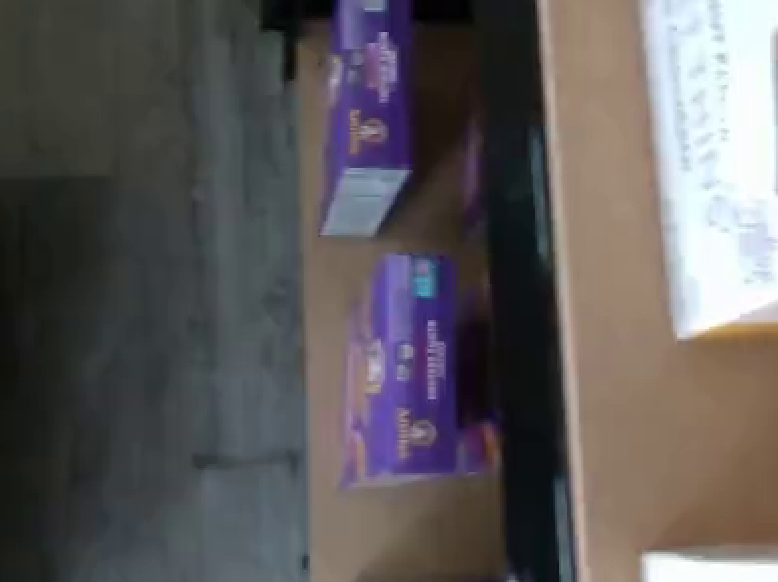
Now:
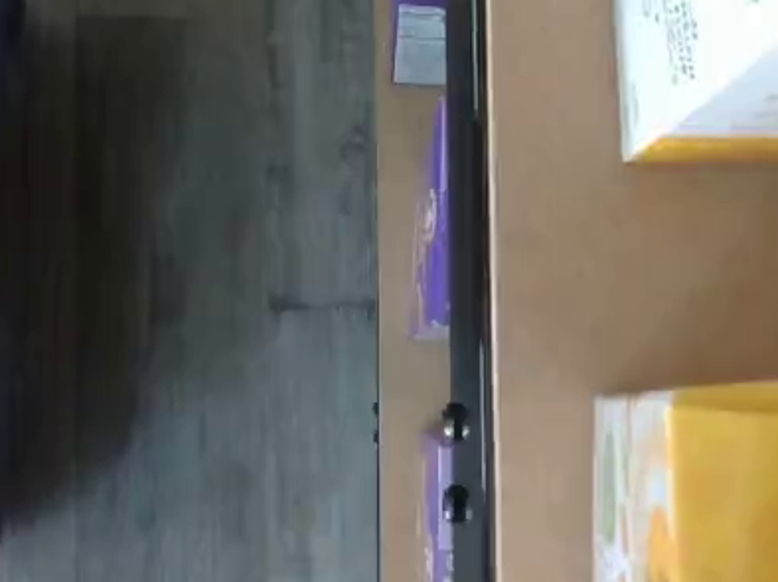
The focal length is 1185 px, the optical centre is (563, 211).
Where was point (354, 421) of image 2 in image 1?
[279, 576]
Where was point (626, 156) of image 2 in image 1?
[682, 334]
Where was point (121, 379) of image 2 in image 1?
[39, 545]
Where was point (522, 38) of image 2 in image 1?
[589, 237]
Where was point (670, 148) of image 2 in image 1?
[725, 330]
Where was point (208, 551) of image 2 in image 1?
out of view
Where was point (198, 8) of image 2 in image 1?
[120, 167]
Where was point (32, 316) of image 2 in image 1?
out of view
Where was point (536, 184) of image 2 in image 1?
[608, 362]
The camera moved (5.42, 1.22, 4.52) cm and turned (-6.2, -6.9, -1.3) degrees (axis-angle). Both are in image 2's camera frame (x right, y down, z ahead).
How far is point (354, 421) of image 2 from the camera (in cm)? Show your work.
Match in image 1: (279, 576)
Lens distortion: small
Without the rotation = (279, 576) rotated by (6.2, 6.9, 1.3) degrees = (426, 429)
Disparity in x = 426 - 354 = 72 px
Pixels from centre = 426 - 563 = -137 px
Depth = (focal length · move right - pixels from centre · move ahead) / disparity = (1185 · 5.42 - (-137) · 4.52) / 72 = (6422.7 - (-619.24)) / 72 = 7041.94 / 72 = 97.8 cm
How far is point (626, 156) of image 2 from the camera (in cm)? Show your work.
Match in image 1: (682, 334)
Lens distortion: small
Without the rotation = (682, 334) rotated by (6.2, 6.9, 1.3) degrees = (826, 211)
Disparity in x = 826 - 626 = 200 px
Pixels from centre = 826 - 563 = 263 px
Depth = (focal length · move right - pixels from centre · move ahead) / disparity = (1185 · 5.42 - 263 · 4.52) / 200 = (6422.7 - 1188.76) / 200 = 5233.94 / 200 = 26.2 cm
